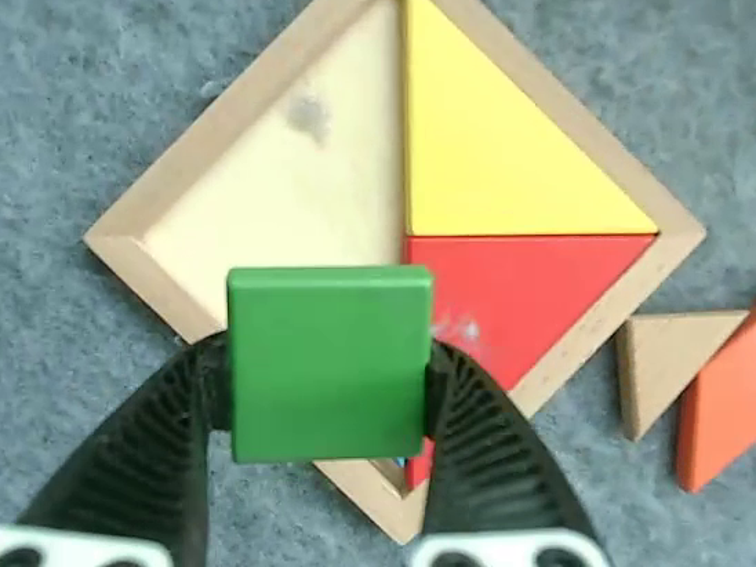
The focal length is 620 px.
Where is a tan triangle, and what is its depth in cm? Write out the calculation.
Pixel: (662, 367)
Edges: (625, 321), (691, 378)
Span in the image = sqrt((691 - 625)**2 + (378 - 321)**2) = 87 px
Real span ~ 2.4 cm
Distance = focal length * real span / span in the image = 620 * 2.4 / 87 = 17.1 cm
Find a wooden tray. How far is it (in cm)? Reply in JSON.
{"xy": [239, 86], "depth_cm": 16.5}
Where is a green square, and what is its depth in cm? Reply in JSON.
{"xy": [329, 362], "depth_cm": 10.8}
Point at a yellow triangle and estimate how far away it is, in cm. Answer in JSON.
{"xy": [494, 140], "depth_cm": 16.8}
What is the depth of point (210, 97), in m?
0.173
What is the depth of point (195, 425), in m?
0.096
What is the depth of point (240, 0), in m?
0.175
